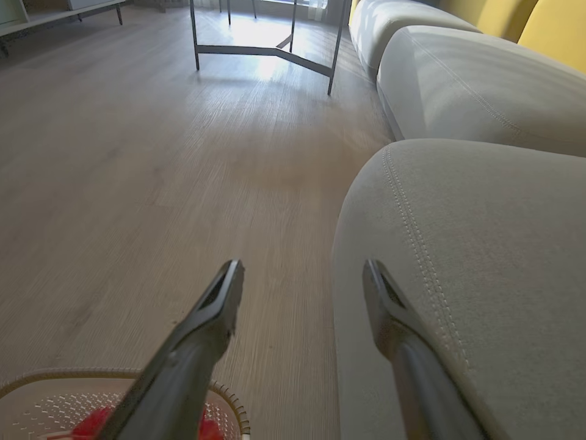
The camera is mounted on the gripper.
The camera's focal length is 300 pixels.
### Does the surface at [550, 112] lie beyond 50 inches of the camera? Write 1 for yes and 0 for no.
0

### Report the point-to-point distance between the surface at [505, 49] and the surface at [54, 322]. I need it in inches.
50.4

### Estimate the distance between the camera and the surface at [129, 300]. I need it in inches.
22.3

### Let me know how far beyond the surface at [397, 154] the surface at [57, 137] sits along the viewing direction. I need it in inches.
23.0

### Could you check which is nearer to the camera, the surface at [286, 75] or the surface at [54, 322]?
surface at [54, 322]

